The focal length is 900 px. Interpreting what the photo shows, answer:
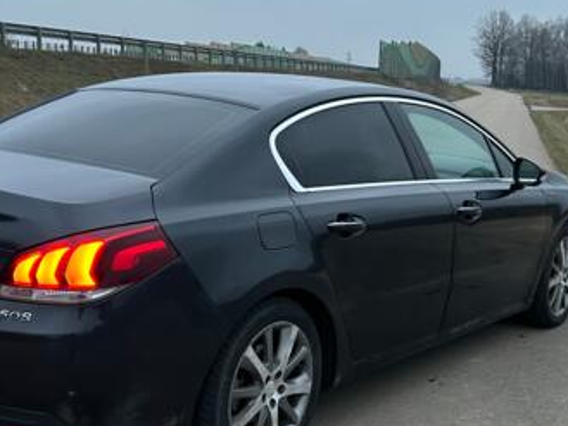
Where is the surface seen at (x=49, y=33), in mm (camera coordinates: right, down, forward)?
(-7291, -5578, 28003)

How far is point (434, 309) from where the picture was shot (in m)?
4.51

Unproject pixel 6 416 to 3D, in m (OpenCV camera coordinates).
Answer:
(-0.92, 0.67, 2.99)

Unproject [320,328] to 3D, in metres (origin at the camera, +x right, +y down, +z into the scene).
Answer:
(0.16, 0.50, 3.91)

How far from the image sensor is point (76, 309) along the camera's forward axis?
2.95 meters

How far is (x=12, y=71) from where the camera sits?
79.1ft

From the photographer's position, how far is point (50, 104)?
4506 millimetres

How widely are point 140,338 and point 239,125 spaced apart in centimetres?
111

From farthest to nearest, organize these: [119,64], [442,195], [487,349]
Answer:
1. [119,64]
2. [487,349]
3. [442,195]

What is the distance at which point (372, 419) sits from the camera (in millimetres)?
4256

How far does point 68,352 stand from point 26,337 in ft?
0.48

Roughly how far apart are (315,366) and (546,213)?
7.87ft

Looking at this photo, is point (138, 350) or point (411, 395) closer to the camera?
point (138, 350)

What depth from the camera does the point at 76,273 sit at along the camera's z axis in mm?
2966

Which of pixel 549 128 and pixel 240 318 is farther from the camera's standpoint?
pixel 549 128

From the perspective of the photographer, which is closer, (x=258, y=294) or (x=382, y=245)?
(x=258, y=294)

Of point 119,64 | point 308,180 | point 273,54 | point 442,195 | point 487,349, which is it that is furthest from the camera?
point 273,54

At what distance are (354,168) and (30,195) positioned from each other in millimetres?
1607

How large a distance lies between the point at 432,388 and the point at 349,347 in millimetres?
929

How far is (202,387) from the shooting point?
10.9 ft

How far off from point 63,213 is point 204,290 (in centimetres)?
57

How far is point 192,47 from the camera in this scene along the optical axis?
36.9 metres

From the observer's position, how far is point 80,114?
13.7 ft
